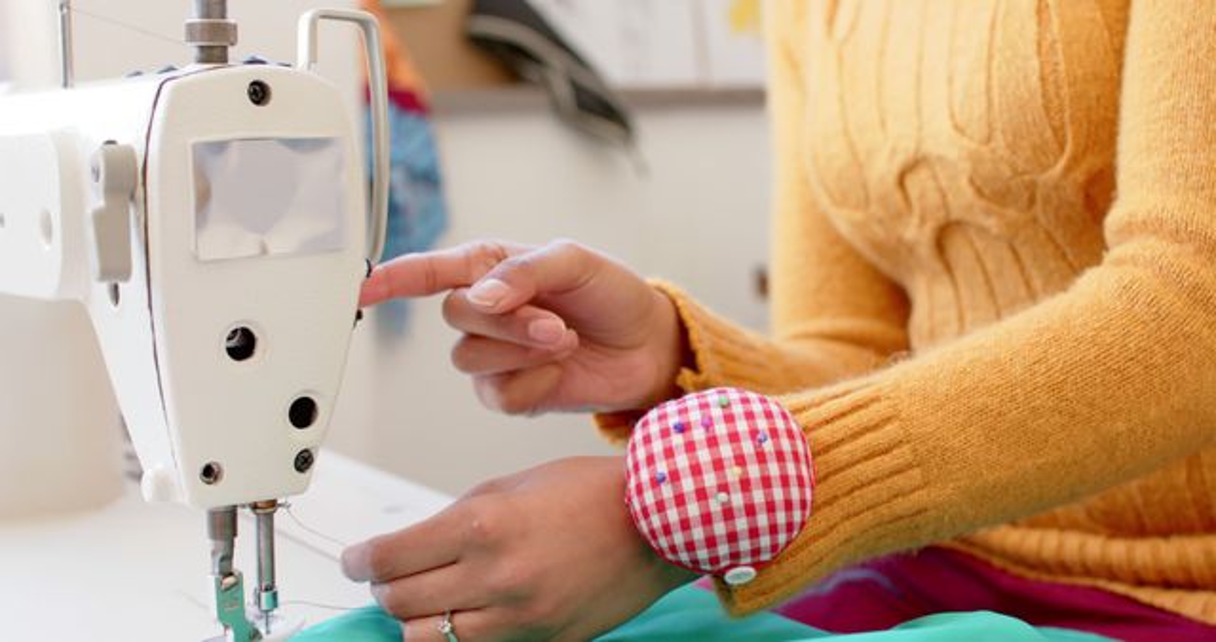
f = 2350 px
1. To pick up the metal handle on machine near (375,101), how wide is it across? A rough figure will do.
44 mm or so.
2. What length does the metal handle on machine near (375,101) have? A rough figure will do.
I'd say 120 mm.
